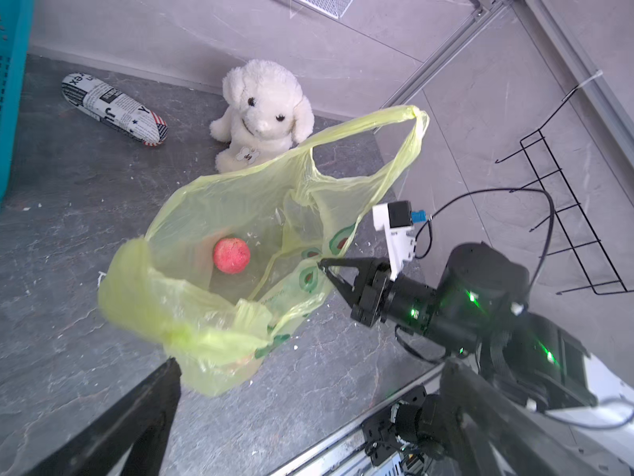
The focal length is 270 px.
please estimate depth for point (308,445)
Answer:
Around 47.6 centimeters
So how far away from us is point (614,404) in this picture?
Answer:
Around 25.7 centimeters
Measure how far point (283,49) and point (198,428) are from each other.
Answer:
Around 70.3 centimeters
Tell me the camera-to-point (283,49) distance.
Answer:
Around 59.6 centimeters
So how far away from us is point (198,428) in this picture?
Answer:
Around 39.7 centimeters
